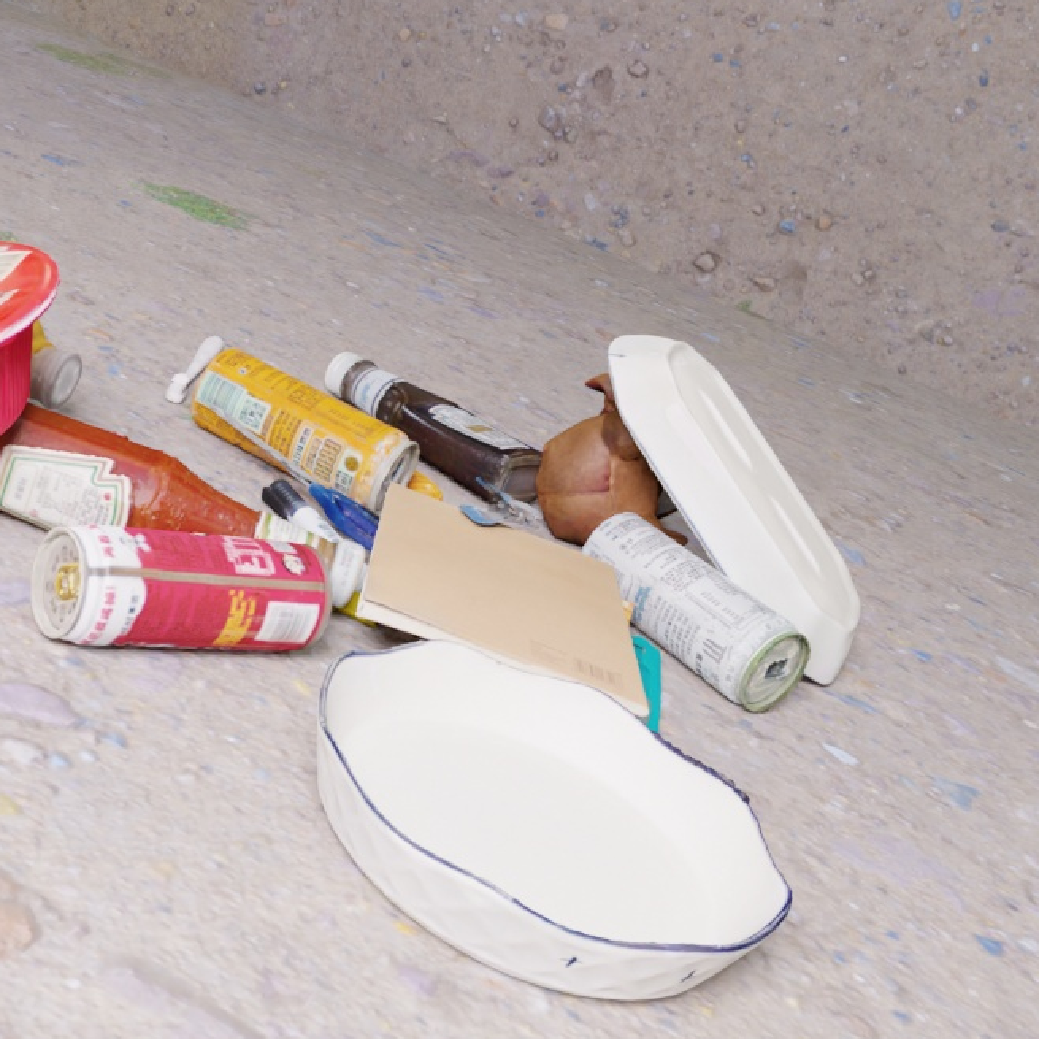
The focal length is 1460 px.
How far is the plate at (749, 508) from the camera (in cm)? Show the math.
Opposite edges: (621, 336), (843, 667)
Actual size across the view ≈ 26.4 cm
Size in pixels = √((843 − 621)² + (667 − 336)²) = 399 px
Depth = focal length × actual size ÷ size in pixels = 1460 × 26.4 ÷ 399 = 96.6 cm
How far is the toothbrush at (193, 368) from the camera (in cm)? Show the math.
Opposite edges: (218, 336), (168, 401)
Actual size across the view ≈ 6.1 cm
Size in pixels = √((218 − 168)² + (401 − 336)²) = 82 px
Depth = focal length × actual size ÷ size in pixels = 1460 × 6.1 ÷ 82 = 108.6 cm
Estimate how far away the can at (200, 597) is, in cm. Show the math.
Opposite edges: (31, 584), (327, 593)
Actual size across the view ≈ 13.6 cm
Size in pixels = √((327 − 31)² + (593 − 584)²) = 296 px
Depth = focal length × actual size ÷ size in pixels = 1460 × 13.6 ÷ 296 = 67.1 cm
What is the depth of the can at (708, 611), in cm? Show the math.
Opposite edges: (590, 533), (794, 687)
Actual size across the view ≈ 15.6 cm
Size in pixels = √((794 − 590)² + (687 − 533)²) = 256 px
Depth = focal length × actual size ÷ size in pixels = 1460 × 15.6 ÷ 256 = 89.0 cm
